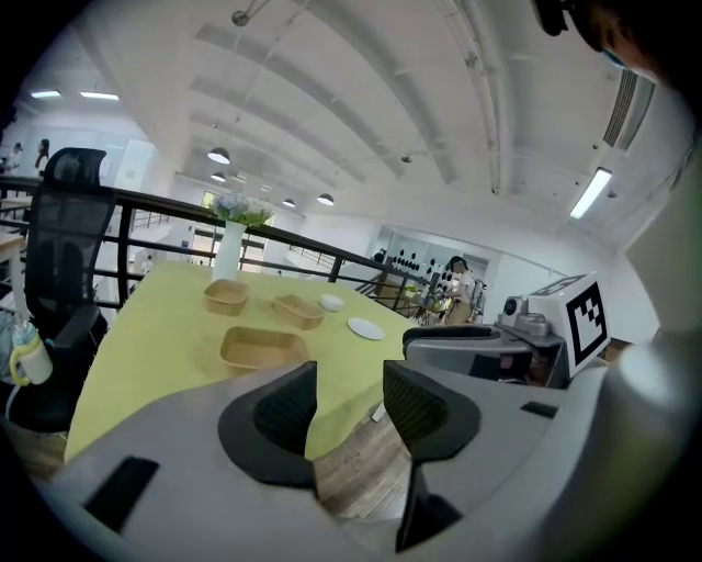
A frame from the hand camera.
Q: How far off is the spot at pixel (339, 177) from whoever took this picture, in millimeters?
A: Roughly 5168 millimeters.
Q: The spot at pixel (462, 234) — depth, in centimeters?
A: Roughly 350.2 centimeters.
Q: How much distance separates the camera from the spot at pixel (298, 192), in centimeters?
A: Roughly 609.8 centimeters.
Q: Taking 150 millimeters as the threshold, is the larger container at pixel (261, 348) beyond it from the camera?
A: Yes.
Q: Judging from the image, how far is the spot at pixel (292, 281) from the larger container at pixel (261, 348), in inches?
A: Roughly 24.2 inches.
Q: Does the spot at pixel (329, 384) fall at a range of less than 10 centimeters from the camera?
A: No.
